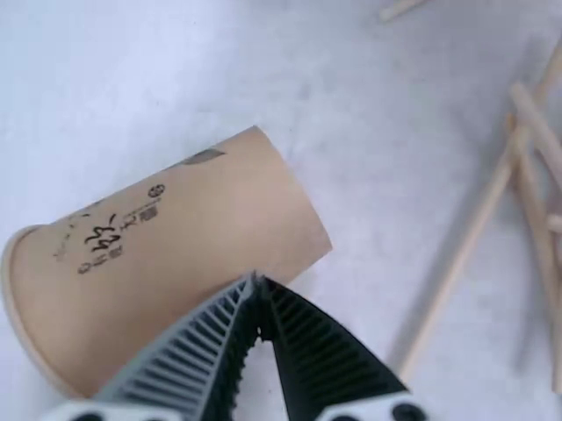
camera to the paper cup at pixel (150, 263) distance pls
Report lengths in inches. 4.5 inches
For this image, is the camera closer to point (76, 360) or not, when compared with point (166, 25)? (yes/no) yes
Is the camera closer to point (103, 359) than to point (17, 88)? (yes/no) yes
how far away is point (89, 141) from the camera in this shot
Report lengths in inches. 8.0 inches
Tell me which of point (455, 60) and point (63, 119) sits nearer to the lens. point (455, 60)
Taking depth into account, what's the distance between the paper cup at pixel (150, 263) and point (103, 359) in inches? 1.1 inches
